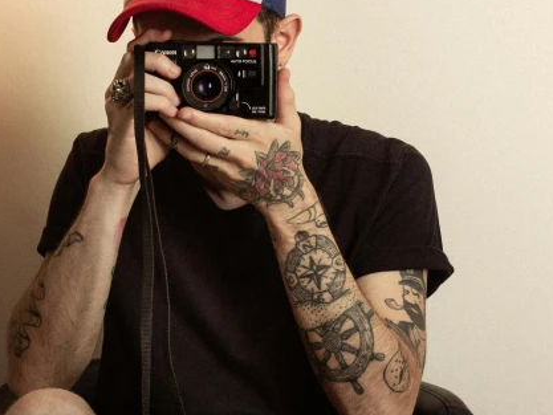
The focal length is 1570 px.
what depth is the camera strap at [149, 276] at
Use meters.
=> The depth is 1.676 m.
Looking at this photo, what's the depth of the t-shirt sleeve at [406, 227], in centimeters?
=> I'd estimate 168.6 cm.
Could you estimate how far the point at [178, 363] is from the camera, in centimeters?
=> Close to 170.9 cm.
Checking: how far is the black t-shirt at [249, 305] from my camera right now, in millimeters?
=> About 1721 mm.
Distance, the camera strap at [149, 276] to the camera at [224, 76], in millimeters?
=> Approximately 229 mm.
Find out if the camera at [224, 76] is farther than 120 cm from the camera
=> Yes.
